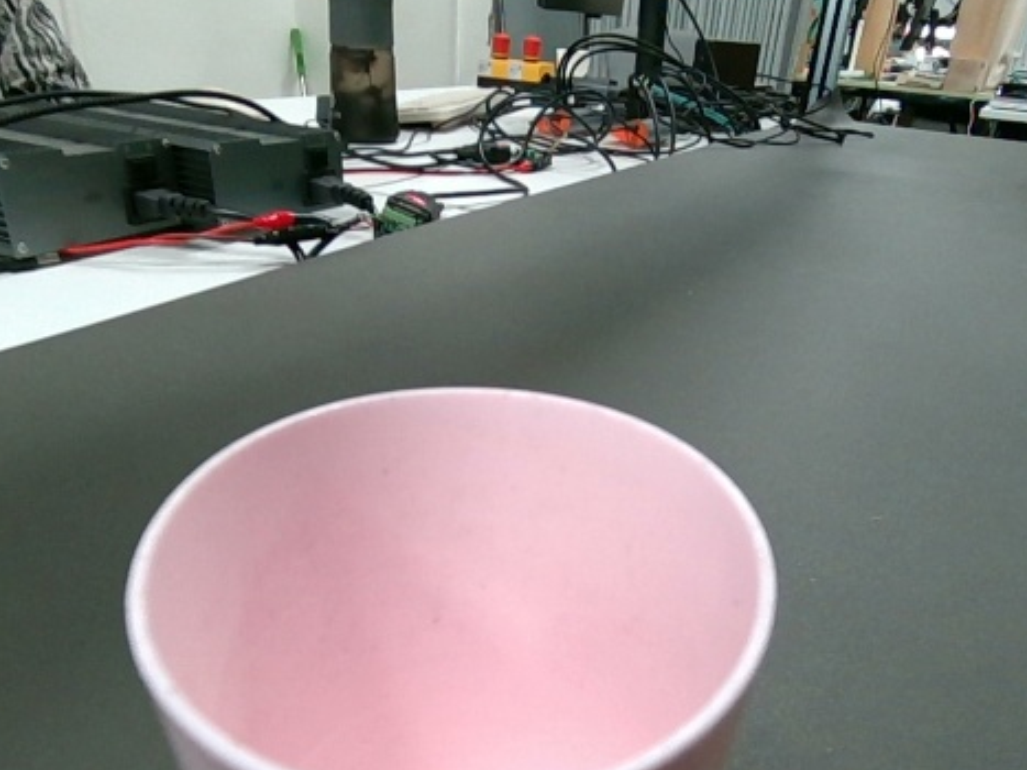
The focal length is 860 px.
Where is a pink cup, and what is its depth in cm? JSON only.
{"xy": [447, 628], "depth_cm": 13.8}
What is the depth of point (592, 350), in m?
0.393
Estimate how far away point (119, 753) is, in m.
0.171
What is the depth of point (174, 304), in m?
0.418
